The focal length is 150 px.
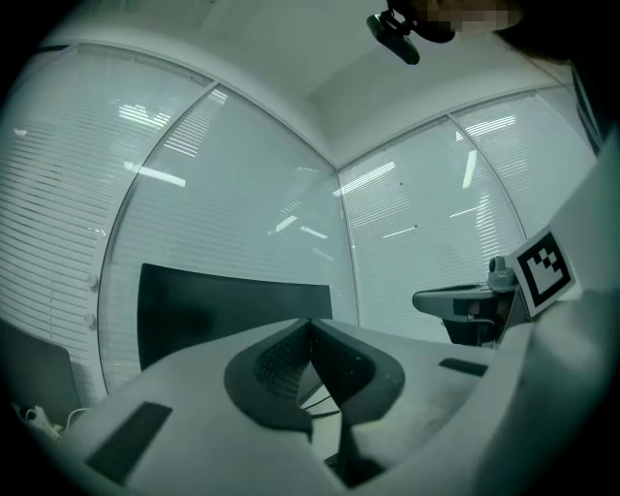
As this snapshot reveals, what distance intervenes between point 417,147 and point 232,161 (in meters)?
1.340

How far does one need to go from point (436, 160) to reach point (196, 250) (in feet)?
4.943

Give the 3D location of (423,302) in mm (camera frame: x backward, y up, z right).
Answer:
(-138, -63, 130)

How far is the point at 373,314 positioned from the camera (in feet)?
3.072

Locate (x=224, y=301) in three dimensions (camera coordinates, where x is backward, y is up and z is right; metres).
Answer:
(-0.242, -0.100, -0.160)

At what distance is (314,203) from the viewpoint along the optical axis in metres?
0.933

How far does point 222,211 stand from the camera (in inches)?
18.84

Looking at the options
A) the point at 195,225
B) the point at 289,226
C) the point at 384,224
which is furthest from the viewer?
the point at 384,224

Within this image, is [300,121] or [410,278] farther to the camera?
[300,121]

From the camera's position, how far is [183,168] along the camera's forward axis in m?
0.388

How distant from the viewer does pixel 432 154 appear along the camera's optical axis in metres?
0.811

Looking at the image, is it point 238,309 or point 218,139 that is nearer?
point 238,309

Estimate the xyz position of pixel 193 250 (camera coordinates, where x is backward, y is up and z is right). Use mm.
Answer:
(-380, -6, -358)

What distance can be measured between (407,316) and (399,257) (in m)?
0.391

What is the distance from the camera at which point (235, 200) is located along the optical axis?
530 mm

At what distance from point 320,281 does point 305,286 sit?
30.5cm

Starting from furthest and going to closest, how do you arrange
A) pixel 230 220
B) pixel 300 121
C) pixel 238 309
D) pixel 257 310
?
pixel 300 121 > pixel 230 220 > pixel 257 310 > pixel 238 309

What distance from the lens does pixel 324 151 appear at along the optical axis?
50.85 inches

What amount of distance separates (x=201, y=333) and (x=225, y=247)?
0.327 metres

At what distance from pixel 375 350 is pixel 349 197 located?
4.446 ft

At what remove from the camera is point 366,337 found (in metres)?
0.076

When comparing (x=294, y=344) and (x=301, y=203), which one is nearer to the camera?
(x=294, y=344)

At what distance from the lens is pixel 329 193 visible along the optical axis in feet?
3.770
